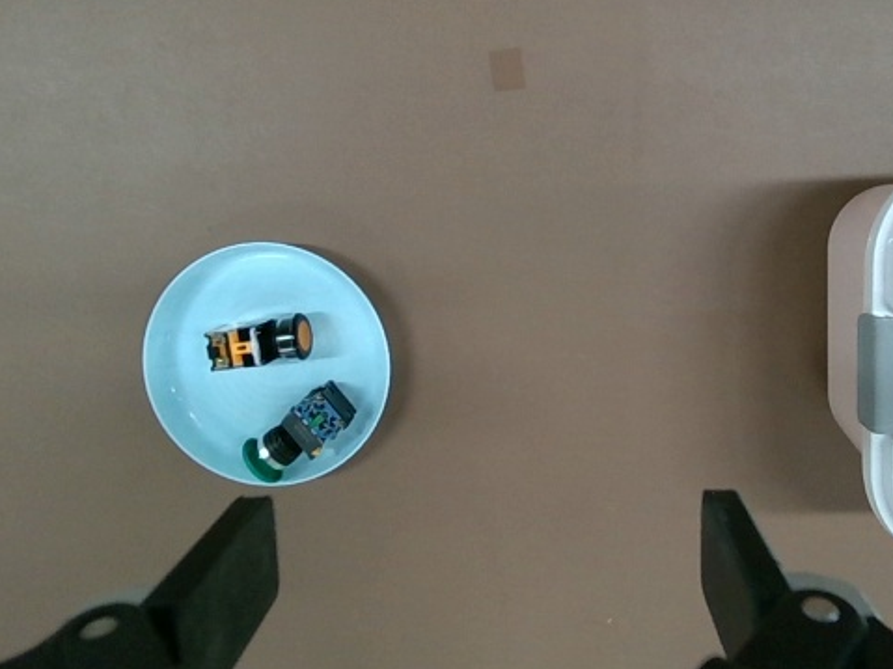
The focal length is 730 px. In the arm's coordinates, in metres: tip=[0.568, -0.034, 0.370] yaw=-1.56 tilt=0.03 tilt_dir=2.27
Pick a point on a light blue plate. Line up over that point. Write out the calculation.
Light blue plate: at (245, 282)
Going straight down, the gripper lands at: (537, 262)
Gap right in the image ≈ -0.220 m
Gap up in the image ≈ -0.011 m
Image right, in the arm's axes = (cos(yaw), sin(yaw)) = (cos(-1.56), sin(-1.56)) = (0.011, -1.000)
Image up, in the arm's axes = (-sin(yaw), cos(yaw)) = (1.000, 0.011)
Move = gap right × image right + gap up × image up = -0.220 × (0.011, -1.000) + (-0.011) × (1.000, 0.011) = (-0.013, 0.220) m
Target = tip + move = (0.568, -0.034) + (-0.013, 0.220) = (0.555, 0.186) m
Length of the move = √((-0.013)² + 0.220²) = 0.220 m
Lined up to begin with (within 0.02 m)? 0.220 ≥ 0.02, so no
